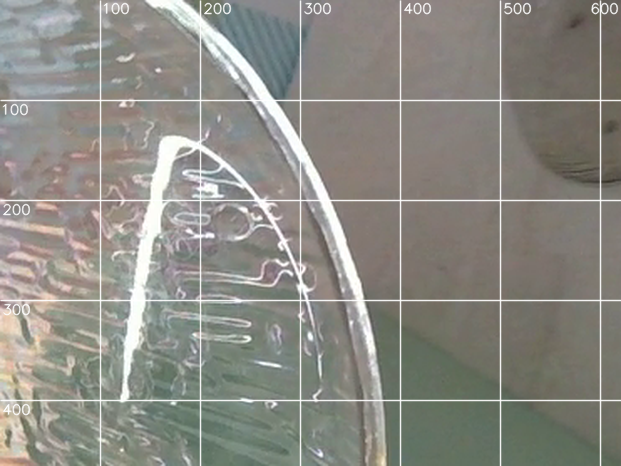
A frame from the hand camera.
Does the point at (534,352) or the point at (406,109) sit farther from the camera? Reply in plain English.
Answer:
Of the point at (534,352) and the point at (406,109), the one farther from the camera is the point at (406,109).
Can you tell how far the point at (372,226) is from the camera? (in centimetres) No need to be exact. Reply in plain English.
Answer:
The camera depth at the point at (372,226) is 48 cm.
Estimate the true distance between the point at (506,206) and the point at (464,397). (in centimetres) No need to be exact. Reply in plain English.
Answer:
As the crow flies, the point at (506,206) to the point at (464,397) is 12 cm.
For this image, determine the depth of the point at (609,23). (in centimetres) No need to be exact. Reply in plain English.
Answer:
The camera sees the point at (609,23) at a depth of 34 cm.
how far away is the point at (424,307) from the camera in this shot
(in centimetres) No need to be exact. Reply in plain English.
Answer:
From the viewpoint of this photo, the point at (424,307) is 44 cm away.
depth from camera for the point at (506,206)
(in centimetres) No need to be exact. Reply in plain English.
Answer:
The camera depth at the point at (506,206) is 39 cm.
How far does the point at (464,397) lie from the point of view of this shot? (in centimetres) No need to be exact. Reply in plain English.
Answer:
In camera coordinates, the point at (464,397) has a depth of 38 cm.
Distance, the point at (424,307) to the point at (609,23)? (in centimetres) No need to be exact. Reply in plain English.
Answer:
Measured in 3D, the distance from the point at (424,307) to the point at (609,23) is 20 cm.
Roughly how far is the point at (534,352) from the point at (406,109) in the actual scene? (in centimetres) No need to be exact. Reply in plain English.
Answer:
From the point at (534,352) to the point at (406,109) it is 19 cm.
